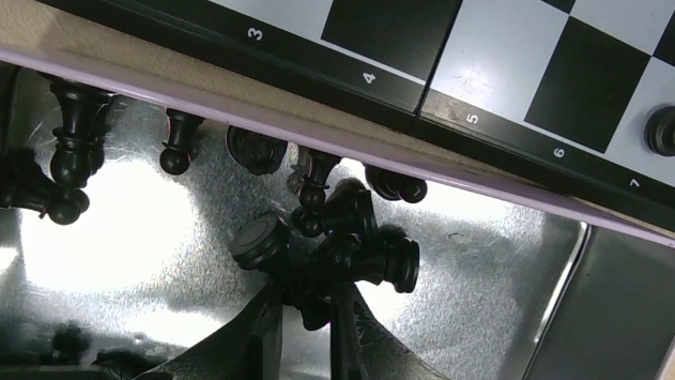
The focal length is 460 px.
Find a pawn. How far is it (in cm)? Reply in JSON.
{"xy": [396, 187], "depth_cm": 13.9}
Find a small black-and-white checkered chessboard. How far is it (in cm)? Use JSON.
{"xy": [597, 38], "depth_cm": 13.2}
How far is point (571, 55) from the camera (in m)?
0.13
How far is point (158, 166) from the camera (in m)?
0.13
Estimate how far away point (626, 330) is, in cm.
14.3
